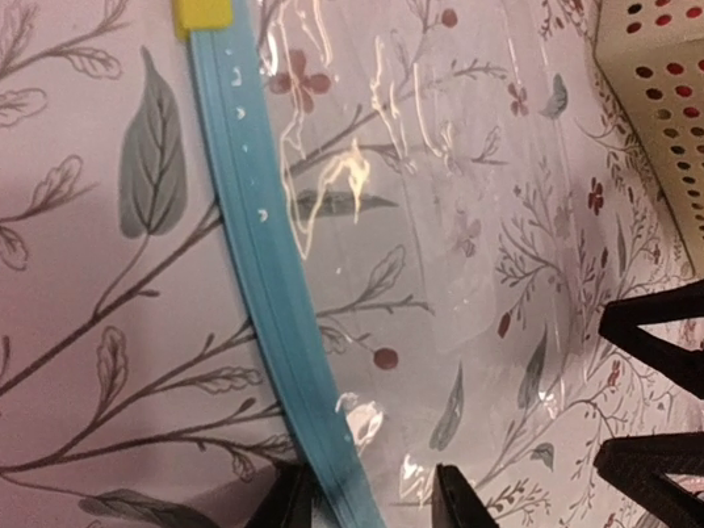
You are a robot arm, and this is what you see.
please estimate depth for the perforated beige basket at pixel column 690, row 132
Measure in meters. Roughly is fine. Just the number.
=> 0.17
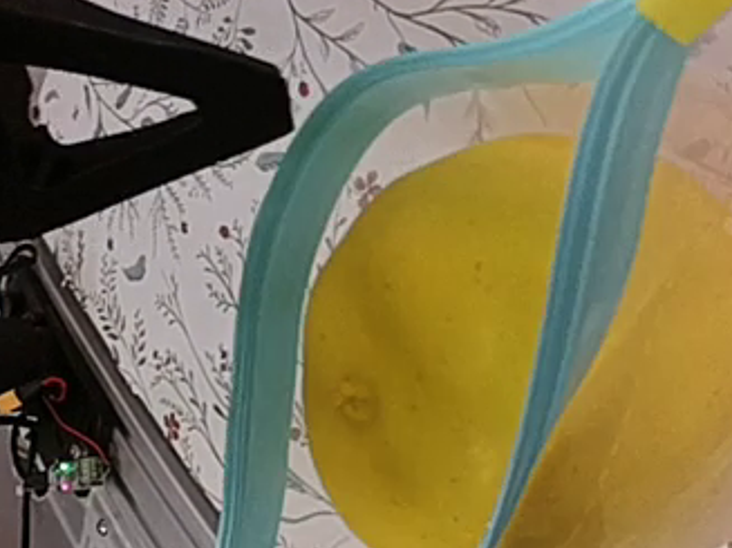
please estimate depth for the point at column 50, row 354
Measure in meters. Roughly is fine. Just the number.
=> 0.46
